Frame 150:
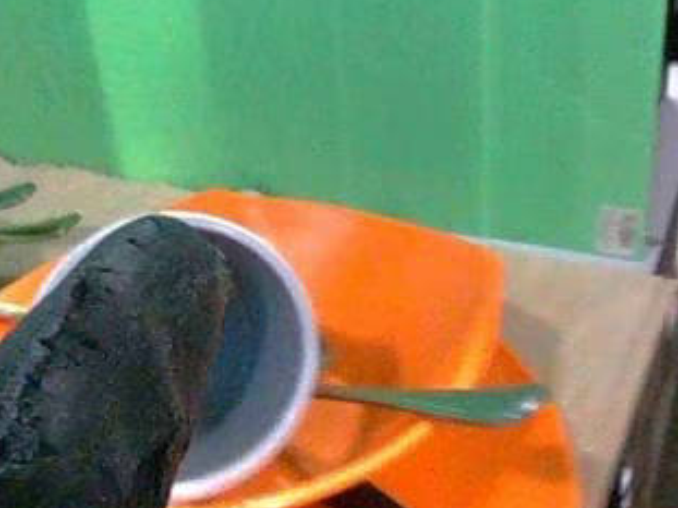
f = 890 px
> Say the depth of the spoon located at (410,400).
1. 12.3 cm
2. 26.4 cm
2. 26.4 cm
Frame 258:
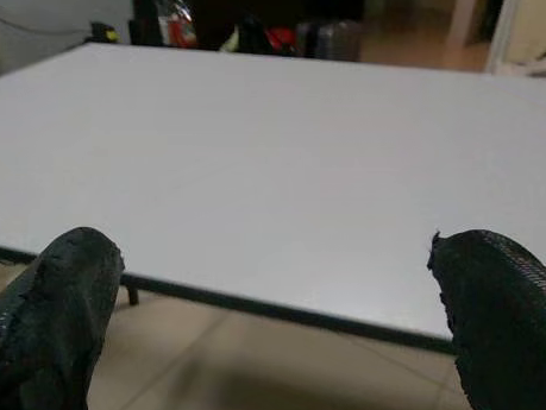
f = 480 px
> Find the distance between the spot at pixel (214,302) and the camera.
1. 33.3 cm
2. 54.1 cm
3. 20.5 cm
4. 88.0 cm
1. 33.3 cm
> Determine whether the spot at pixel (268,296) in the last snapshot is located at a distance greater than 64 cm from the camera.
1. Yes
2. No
2. No
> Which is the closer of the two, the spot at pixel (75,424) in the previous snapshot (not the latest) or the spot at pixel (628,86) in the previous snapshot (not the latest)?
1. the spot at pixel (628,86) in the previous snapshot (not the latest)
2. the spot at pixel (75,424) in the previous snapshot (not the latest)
2. the spot at pixel (75,424) in the previous snapshot (not the latest)
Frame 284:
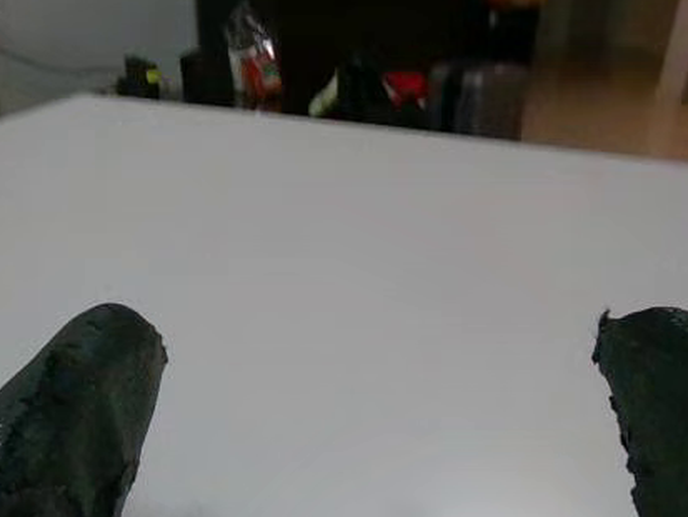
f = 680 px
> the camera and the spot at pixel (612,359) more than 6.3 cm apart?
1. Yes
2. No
1. Yes
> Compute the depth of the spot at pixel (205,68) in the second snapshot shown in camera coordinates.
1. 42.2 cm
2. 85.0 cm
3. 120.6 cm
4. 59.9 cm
2. 85.0 cm
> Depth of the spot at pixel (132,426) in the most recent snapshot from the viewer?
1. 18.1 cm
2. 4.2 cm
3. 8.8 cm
3. 8.8 cm
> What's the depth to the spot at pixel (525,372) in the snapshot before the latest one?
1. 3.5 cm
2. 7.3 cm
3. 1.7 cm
2. 7.3 cm
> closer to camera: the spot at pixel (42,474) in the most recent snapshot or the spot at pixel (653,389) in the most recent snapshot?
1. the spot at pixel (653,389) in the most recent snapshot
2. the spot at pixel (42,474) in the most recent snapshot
2. the spot at pixel (42,474) in the most recent snapshot
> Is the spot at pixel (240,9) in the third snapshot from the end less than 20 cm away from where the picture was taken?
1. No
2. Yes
1. No
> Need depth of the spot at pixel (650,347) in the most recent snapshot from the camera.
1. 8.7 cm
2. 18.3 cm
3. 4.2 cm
1. 8.7 cm
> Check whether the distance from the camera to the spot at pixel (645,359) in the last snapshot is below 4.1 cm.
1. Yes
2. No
2. No
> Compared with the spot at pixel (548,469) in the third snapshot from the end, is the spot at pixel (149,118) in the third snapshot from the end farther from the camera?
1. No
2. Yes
2. Yes
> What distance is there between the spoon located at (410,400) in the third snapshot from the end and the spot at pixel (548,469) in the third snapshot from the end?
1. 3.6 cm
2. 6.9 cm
2. 6.9 cm
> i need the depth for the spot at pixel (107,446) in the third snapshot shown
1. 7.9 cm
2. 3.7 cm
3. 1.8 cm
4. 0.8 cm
1. 7.9 cm
